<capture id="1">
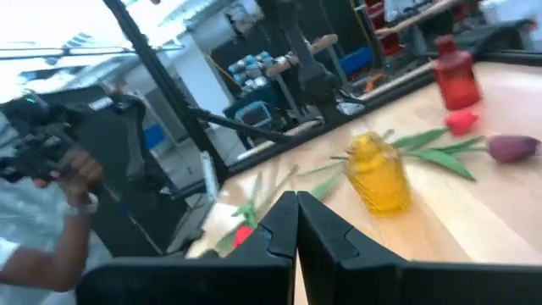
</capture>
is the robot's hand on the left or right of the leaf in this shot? left
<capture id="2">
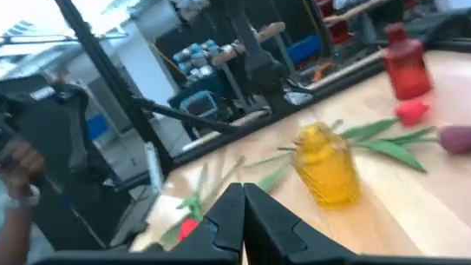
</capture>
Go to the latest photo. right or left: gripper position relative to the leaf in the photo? left
